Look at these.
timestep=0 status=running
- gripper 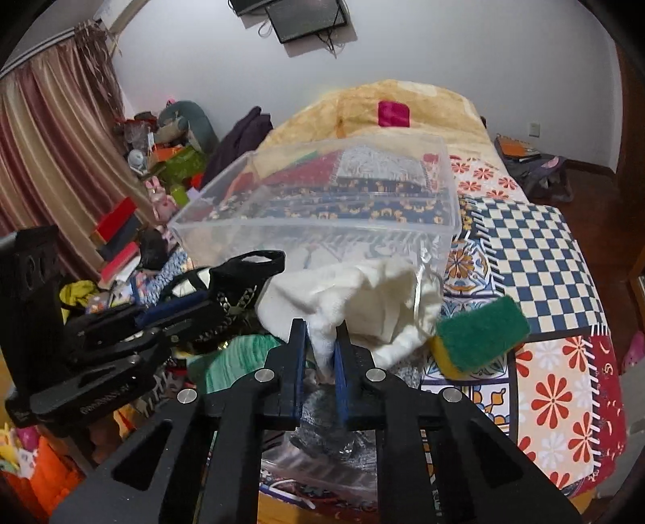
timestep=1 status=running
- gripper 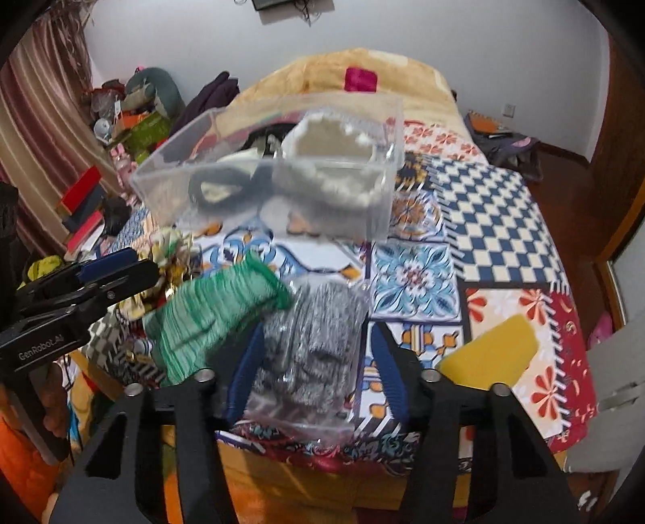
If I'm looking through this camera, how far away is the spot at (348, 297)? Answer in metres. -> 0.141 meters
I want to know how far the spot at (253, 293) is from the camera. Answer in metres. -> 0.139 meters
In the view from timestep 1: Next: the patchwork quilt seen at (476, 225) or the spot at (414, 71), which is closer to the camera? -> the patchwork quilt seen at (476, 225)
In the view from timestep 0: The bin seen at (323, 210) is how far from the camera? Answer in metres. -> 0.295 meters
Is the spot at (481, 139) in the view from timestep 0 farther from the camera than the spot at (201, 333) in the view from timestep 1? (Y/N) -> Y
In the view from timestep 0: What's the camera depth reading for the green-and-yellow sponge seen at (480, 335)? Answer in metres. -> 0.116 meters
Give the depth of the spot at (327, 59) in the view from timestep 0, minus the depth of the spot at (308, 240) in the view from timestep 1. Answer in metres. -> 0.846 meters
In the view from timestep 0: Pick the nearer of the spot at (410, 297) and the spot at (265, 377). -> the spot at (265, 377)
